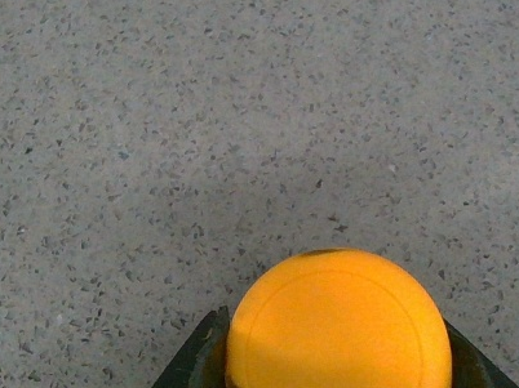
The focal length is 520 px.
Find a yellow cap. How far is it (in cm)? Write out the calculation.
Pixel: (340, 349)
Opposite edges: (227, 368), (449, 368)
Apparent size = 449 - 227 = 222 px
True size ≈ 3.5 cm
Distance = focal length * true size / apparent size = 520 * 3.5 / 222 = 8.2 cm
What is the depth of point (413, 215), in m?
0.18
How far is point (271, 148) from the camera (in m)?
0.18
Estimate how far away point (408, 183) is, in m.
0.18
